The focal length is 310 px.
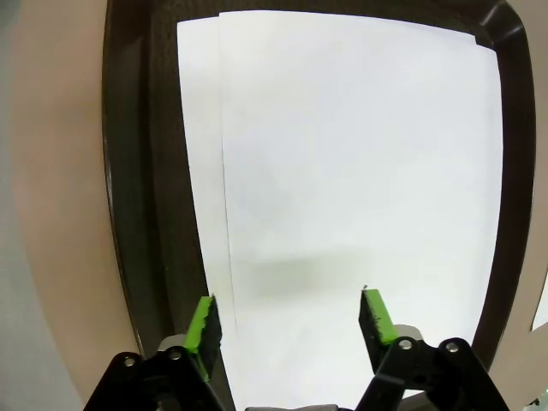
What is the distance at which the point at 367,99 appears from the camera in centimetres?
17.3

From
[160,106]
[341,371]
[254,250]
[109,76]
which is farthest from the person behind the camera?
[341,371]

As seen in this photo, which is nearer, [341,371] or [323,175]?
[323,175]

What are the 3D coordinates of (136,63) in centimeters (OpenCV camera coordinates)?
(-7.6, -8.1, 14.9)

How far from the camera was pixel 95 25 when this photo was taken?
145 mm

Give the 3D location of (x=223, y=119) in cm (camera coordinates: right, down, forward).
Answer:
(-2.7, -4.9, 16.4)

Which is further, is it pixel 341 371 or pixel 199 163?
pixel 341 371

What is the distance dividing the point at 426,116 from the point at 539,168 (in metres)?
0.150

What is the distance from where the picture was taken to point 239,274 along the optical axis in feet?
0.601

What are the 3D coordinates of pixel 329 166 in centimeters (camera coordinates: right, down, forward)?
(3.3, -2.5, 17.8)

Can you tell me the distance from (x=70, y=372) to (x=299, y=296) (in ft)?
0.650

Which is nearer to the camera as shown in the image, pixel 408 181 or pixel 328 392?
pixel 408 181

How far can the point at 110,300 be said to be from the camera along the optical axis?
18.2 centimetres

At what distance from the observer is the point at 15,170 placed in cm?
15.5

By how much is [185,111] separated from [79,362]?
204 mm

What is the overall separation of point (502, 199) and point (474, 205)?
1.32 inches

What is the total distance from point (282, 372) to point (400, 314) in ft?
0.315

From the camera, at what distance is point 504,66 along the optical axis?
0.176m

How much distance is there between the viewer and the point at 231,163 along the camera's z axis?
17.0cm

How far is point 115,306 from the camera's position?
7.20 inches

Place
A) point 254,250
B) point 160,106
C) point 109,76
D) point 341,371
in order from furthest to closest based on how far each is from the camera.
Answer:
1. point 341,371
2. point 254,250
3. point 160,106
4. point 109,76

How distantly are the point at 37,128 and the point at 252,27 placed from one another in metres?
0.148

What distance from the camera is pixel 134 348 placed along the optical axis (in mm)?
193
